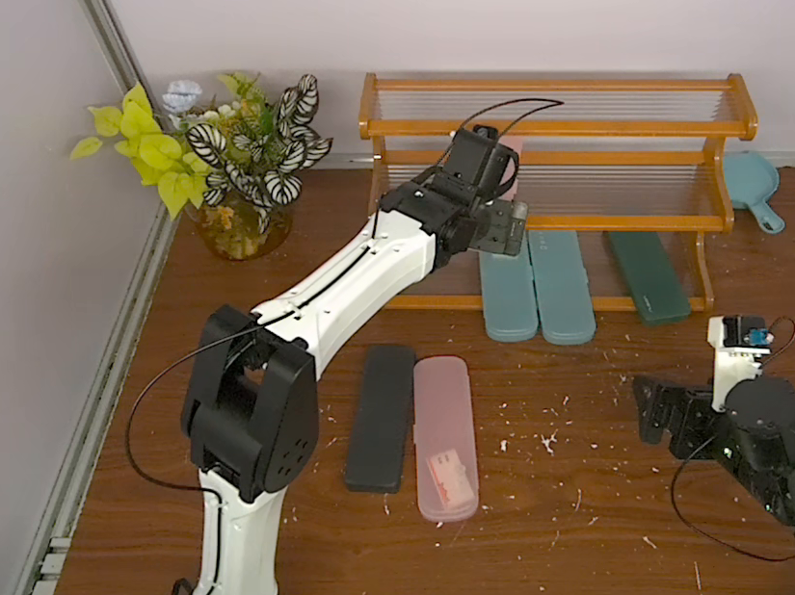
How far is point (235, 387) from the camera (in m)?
0.553
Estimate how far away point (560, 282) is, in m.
1.030
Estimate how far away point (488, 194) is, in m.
0.736
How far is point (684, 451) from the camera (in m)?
0.667
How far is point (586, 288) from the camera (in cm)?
101.9
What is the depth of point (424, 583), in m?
0.806
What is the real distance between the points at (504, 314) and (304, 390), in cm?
51.2
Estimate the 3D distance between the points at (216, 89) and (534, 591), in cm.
77.8
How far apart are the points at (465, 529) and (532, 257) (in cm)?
39.8
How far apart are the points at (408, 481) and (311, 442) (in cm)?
35.2
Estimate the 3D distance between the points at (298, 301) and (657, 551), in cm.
55.7
